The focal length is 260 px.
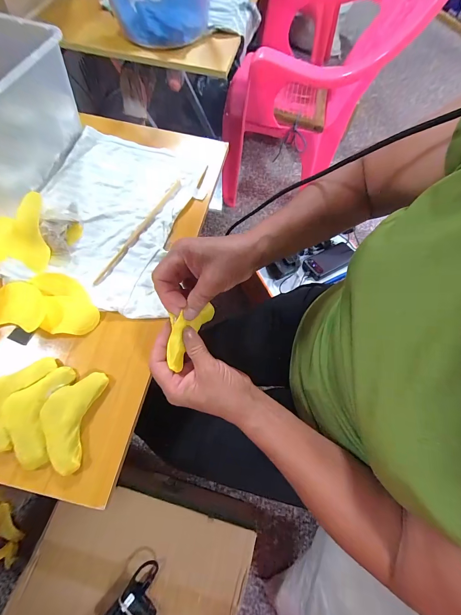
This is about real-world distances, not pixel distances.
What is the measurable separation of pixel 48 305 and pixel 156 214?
20.9 cm

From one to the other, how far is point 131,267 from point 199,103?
3.180ft

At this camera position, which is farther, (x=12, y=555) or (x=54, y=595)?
(x=12, y=555)

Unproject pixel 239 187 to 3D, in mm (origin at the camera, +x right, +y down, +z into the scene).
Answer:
(40, -511, 1112)

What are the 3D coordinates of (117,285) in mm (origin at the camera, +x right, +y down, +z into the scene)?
(-165, -32, 383)

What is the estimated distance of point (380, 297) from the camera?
0.227 metres

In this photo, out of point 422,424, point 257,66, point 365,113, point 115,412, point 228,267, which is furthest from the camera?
point 365,113

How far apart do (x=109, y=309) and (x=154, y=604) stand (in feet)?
1.884

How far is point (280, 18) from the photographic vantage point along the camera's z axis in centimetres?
89.4

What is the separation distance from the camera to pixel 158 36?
1.693 feet

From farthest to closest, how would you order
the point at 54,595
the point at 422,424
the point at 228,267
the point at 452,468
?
the point at 54,595, the point at 228,267, the point at 422,424, the point at 452,468

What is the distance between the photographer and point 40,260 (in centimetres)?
38.7

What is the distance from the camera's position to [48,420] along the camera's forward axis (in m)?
0.303

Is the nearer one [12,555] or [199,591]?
[199,591]

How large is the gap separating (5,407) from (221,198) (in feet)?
3.181

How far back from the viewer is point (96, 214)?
1.404ft

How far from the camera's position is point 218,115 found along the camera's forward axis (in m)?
1.094

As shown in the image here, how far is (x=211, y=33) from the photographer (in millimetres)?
548

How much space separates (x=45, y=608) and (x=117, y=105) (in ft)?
3.794

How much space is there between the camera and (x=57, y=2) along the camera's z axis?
57.6cm

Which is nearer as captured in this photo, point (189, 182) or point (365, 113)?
point (189, 182)

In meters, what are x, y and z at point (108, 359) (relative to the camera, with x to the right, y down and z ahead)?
(-0.164, 0.069, 0.352)

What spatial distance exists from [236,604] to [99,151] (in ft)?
2.957
